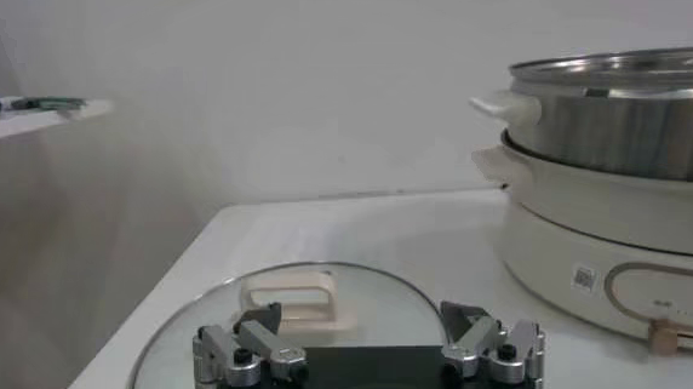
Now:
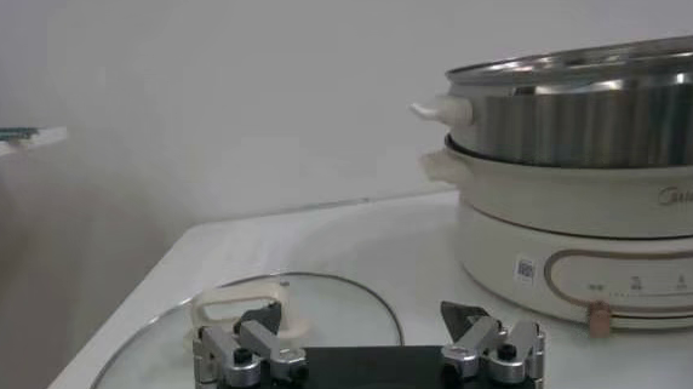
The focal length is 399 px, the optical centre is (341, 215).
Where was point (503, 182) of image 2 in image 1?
[569, 187]
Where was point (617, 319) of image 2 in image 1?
[684, 338]
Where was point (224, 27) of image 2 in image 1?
[273, 6]
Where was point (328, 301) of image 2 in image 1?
[370, 294]
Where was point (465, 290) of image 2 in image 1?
[510, 293]
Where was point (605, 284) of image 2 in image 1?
[673, 301]
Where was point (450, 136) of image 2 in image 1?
[507, 133]
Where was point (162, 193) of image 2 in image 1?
[198, 171]
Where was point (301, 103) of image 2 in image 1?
[344, 89]
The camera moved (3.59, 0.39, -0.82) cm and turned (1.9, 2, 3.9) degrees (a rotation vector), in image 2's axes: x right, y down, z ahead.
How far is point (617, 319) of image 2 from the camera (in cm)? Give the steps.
Match in image 1: (684, 338)
Lens distortion: small
With the camera's turn undone = (684, 338) rotated by (-1.9, -2, -3.9) degrees = (671, 326)
Disparity in x = 671 - 617 = 54 px
Pixels from centre = 671 - 341 = 330 px
Depth = (focal length × move right - pixels from centre × move ahead) / disparity = (399 × 3.59 - 330 × (-0.82)) / 54 = (1432.41 - (-270.6)) / 54 = 1703.01 / 54 = 31.5 cm
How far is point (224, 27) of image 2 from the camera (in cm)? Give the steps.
Match in image 1: (273, 6)
Lens distortion: small
With the camera's turn undone = (273, 6) rotated by (-1.9, -2, -3.9) degrees = (246, 27)
Disparity in x = 246 - 224 = 22 px
Pixels from centre = 246 - 341 = -95 px
Depth = (focal length × move right - pixels from centre × move ahead) / disparity = (399 × 3.59 - (-95) × (-0.82)) / 22 = (1432.41 - 77.9) / 22 = 1354.51 / 22 = 61.6 cm
